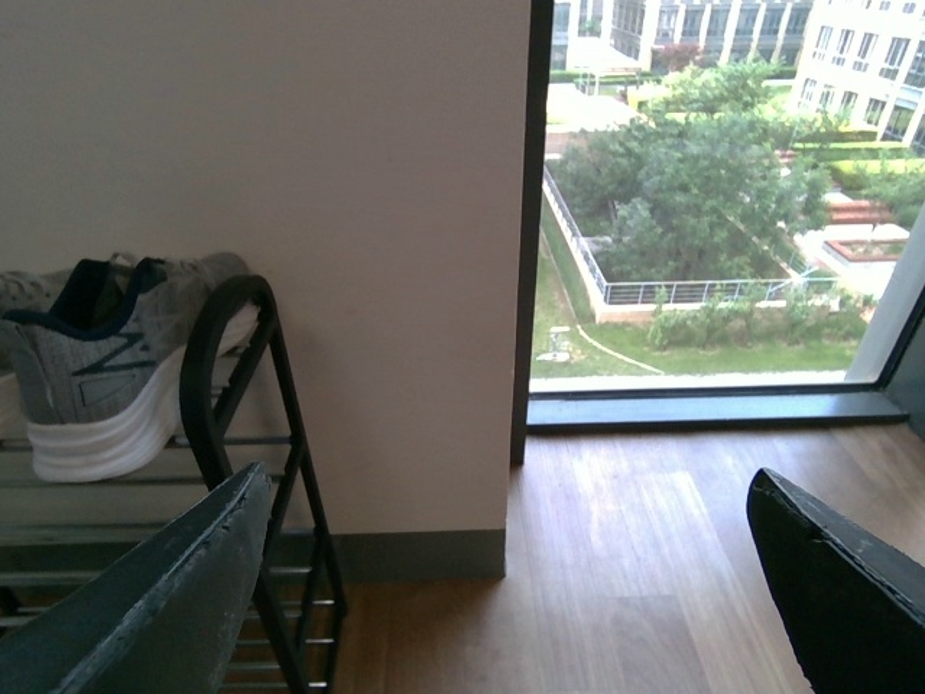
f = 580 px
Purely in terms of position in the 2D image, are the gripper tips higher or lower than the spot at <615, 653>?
higher
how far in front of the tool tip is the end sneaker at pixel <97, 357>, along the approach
about 0.232 metres
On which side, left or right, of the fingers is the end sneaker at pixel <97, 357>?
left
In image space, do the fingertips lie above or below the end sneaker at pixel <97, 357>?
below
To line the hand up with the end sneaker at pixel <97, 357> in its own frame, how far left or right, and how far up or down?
left 0.237 metres, then down 0.111 metres
